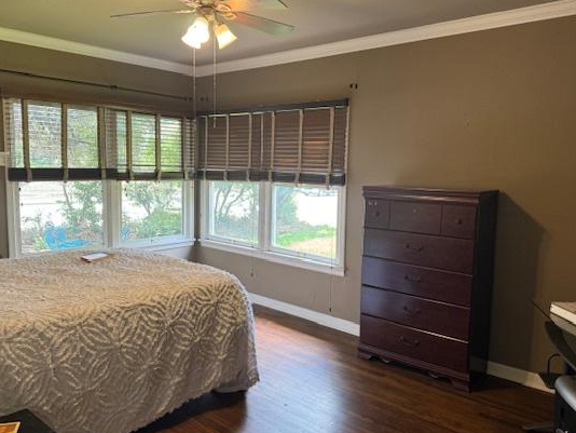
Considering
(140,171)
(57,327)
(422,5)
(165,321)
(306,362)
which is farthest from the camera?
(140,171)

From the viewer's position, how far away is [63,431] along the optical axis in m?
2.04

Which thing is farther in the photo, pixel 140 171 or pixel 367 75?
pixel 140 171

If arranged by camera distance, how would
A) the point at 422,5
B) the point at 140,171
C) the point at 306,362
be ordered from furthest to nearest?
the point at 140,171 → the point at 306,362 → the point at 422,5

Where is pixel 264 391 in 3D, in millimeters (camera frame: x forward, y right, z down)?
(2960, -148, 1100)

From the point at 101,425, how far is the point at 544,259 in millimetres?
2739

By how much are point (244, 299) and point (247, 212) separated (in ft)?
6.76

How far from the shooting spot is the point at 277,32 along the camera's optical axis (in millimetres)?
2643

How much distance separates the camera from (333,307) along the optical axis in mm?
4131

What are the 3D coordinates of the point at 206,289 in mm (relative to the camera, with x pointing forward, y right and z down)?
(2612, -457, 410)

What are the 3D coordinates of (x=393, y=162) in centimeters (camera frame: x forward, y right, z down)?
(368, 81, -42)

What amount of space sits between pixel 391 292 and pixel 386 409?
0.80 metres

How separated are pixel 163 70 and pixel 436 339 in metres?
3.51

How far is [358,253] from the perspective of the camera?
12.9 ft

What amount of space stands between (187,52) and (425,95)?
2137 millimetres

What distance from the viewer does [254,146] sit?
4.52 m

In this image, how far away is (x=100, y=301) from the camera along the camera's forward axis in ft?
7.31

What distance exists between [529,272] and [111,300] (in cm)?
256

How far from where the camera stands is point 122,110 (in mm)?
4292

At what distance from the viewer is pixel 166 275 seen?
8.82 ft

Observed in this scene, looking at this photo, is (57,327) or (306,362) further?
(306,362)

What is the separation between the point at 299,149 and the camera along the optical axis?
416 centimetres
